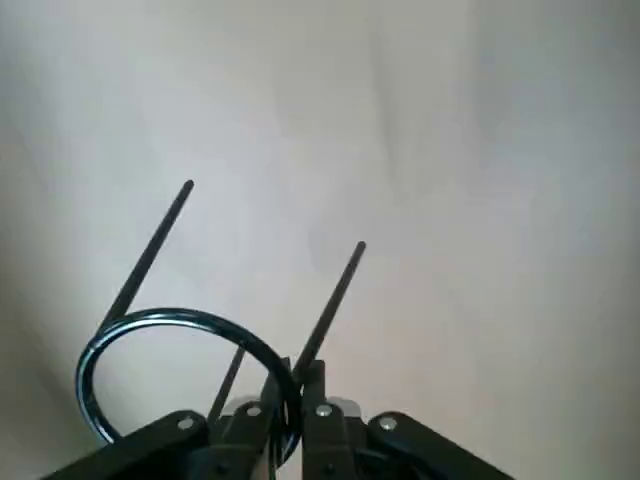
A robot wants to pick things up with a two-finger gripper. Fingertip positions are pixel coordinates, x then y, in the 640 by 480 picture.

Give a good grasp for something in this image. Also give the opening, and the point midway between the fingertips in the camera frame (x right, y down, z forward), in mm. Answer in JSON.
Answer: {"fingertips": [[157, 199], [200, 212]], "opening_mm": 37, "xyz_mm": [-116, -30, 316]}

